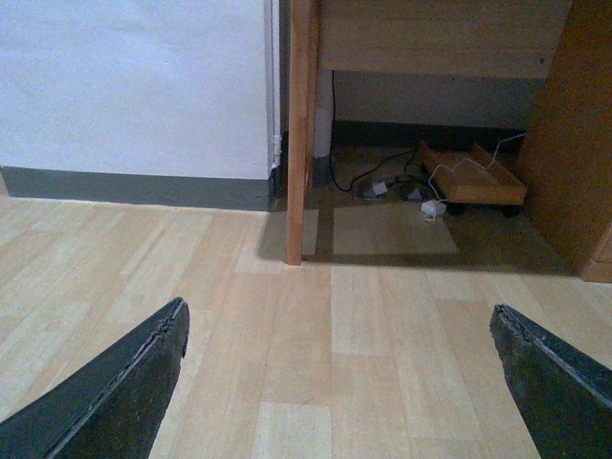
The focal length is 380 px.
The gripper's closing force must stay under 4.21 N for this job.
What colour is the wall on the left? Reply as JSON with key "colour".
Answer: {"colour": "white"}
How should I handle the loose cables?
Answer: Lift them gently without tugging, so that nothing gets snagged or pulled loose.
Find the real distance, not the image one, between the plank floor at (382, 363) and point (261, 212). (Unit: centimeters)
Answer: The segment joining the plank floor at (382, 363) and point (261, 212) has a length of 65 centimeters.
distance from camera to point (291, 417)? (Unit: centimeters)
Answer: Measured from the camera, point (291, 417) is 62 centimeters away.
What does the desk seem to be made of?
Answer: It seems to be made of wood or a wood-look board.
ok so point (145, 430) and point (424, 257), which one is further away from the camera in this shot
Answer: Ranking point (145, 430) and point (424, 257) by depth, the farther comes out as point (424, 257).
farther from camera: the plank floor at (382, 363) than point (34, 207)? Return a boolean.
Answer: false
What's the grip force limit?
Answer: 4.21 N
